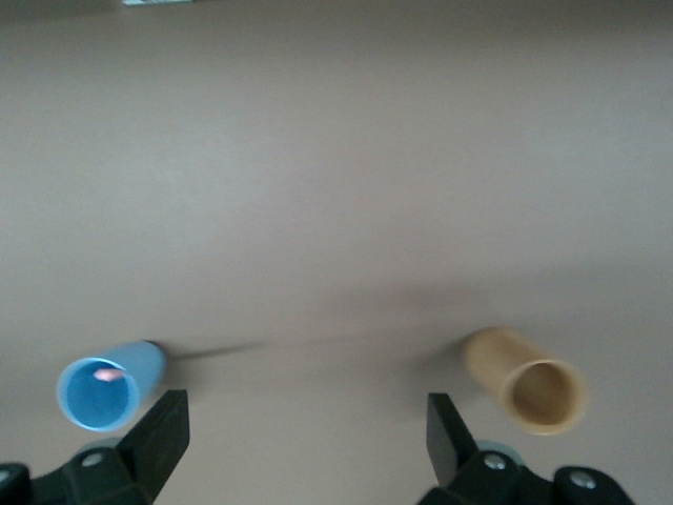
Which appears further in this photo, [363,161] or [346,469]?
[346,469]

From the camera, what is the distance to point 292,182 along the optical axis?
50.9cm

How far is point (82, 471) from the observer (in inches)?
3.85

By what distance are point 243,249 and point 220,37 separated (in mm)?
261

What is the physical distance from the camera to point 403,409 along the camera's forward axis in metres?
0.537

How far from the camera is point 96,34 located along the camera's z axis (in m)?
0.490

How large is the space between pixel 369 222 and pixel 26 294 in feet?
1.472

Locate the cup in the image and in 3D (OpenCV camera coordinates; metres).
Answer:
[106,387], at (-0.275, 0.158, 0.478)

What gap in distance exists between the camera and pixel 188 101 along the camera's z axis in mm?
498

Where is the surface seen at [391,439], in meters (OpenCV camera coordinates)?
(0.070, 0.247, 0.541)

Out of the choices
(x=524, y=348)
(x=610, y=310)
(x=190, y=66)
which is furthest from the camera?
(x=610, y=310)

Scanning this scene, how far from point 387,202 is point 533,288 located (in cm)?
22.1

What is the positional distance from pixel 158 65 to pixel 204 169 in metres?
0.137

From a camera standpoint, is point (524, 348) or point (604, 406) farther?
point (604, 406)

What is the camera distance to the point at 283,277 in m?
0.519

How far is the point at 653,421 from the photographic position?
1.781 feet

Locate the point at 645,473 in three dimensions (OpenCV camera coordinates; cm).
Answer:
(41.6, 29.9, 55.0)

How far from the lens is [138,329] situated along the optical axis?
0.523 meters
